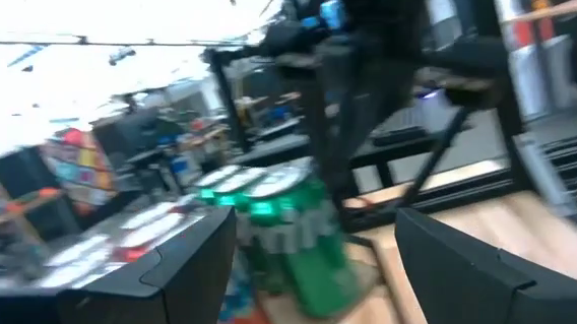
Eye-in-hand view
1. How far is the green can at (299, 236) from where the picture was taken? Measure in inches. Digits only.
9.9
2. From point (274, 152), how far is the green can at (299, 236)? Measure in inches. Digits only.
36.0
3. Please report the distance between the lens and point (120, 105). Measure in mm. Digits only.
4278
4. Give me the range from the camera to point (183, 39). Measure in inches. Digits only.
173.5
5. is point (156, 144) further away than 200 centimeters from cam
yes
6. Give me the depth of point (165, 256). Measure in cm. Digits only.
7.0
